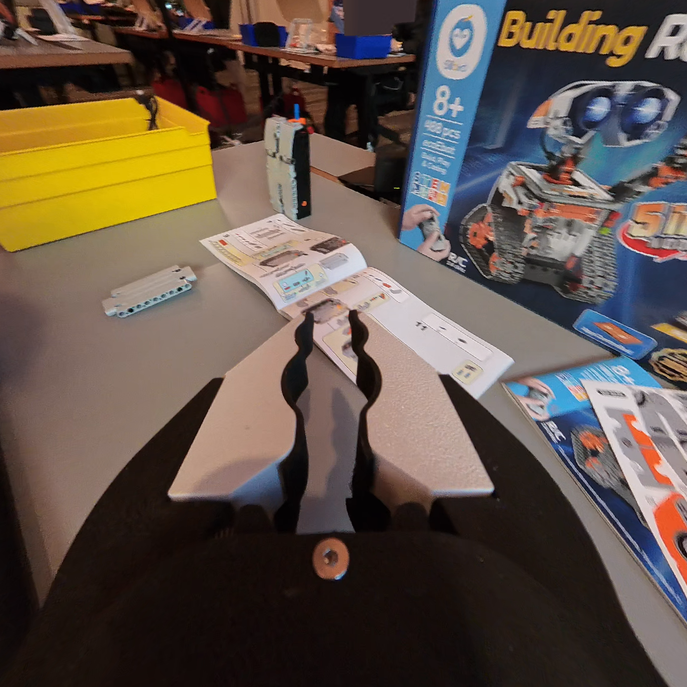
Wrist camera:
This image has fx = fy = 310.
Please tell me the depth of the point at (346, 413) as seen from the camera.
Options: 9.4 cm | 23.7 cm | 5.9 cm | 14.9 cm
23.7 cm

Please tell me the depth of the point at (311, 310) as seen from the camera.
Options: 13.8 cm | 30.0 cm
30.0 cm

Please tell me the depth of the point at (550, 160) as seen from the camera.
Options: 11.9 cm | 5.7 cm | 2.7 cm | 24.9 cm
24.9 cm

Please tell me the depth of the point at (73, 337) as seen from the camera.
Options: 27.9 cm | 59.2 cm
27.9 cm

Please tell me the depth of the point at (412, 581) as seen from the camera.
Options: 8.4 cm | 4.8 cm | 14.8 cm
4.8 cm

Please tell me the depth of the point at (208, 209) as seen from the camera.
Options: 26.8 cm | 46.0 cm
46.0 cm

